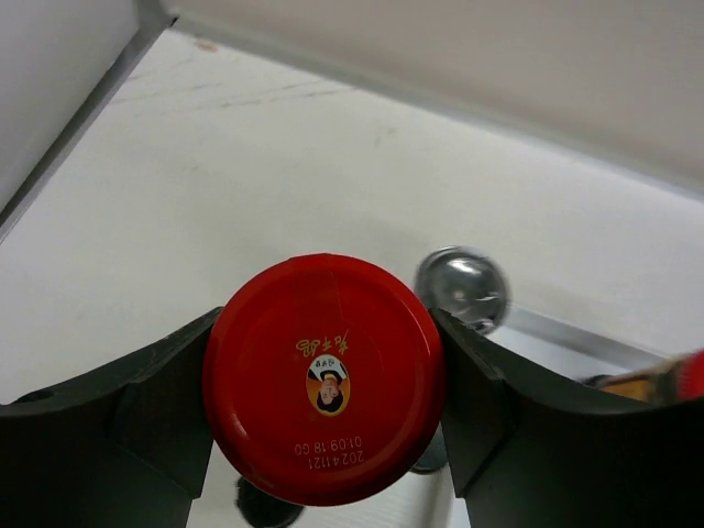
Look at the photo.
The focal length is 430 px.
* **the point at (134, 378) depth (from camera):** 3.3 in
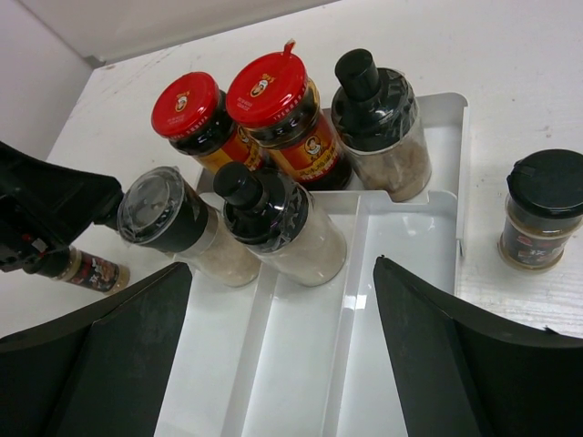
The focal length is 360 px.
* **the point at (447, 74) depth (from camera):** 14.3 in
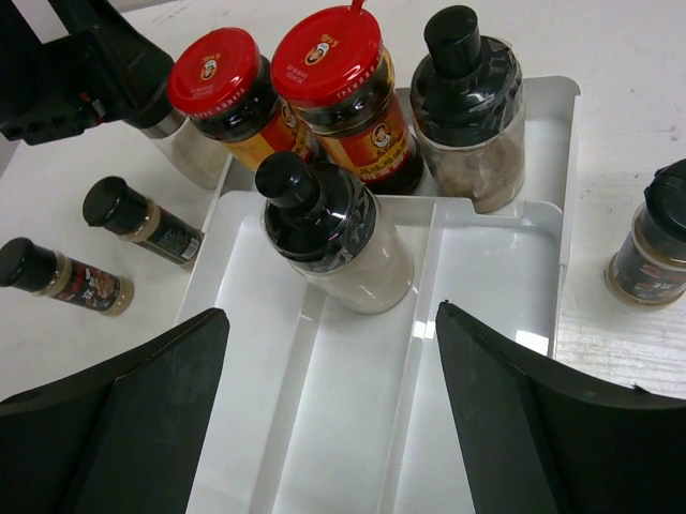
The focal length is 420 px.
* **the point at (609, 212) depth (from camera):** 10.9 in
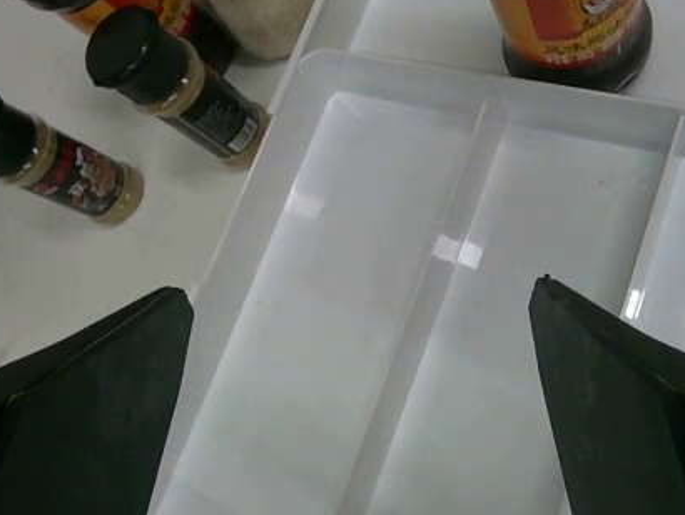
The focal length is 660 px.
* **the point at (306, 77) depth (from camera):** 13.3 in
